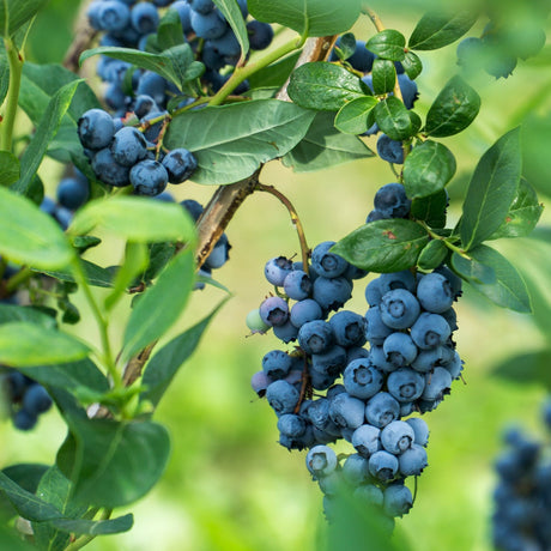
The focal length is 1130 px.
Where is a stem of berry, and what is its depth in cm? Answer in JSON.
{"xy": [292, 219], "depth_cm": 43.5}
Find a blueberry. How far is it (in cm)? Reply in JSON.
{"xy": [96, 128], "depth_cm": 42.1}
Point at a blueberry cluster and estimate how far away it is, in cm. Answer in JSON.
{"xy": [133, 152], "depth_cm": 42.0}
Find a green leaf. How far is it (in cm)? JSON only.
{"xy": [237, 137], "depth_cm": 42.6}
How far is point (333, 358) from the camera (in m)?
0.409
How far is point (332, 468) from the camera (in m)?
0.396
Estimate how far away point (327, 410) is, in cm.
40.7
